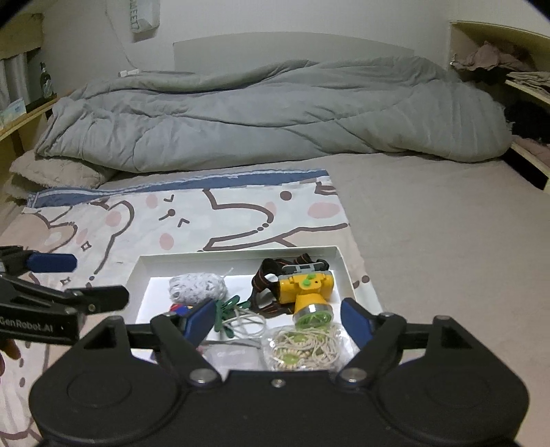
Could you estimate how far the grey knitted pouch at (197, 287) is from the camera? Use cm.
32.9 cm
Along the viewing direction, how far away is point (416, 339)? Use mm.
81 mm
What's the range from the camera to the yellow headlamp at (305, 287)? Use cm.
30.6 cm
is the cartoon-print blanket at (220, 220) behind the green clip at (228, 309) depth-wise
yes
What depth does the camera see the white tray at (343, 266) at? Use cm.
34.3 cm
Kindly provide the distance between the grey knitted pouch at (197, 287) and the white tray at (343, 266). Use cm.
20.1 cm
